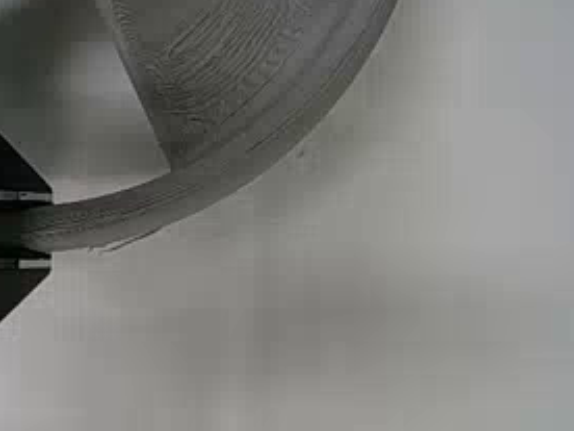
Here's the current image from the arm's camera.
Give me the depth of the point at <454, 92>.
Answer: 0.248 m
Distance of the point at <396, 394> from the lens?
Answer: 0.234 m
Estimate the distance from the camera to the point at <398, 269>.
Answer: 0.236 m
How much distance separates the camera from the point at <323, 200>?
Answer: 0.230 m
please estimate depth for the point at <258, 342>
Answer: 0.219 m
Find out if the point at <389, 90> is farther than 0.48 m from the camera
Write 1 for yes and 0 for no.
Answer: 0
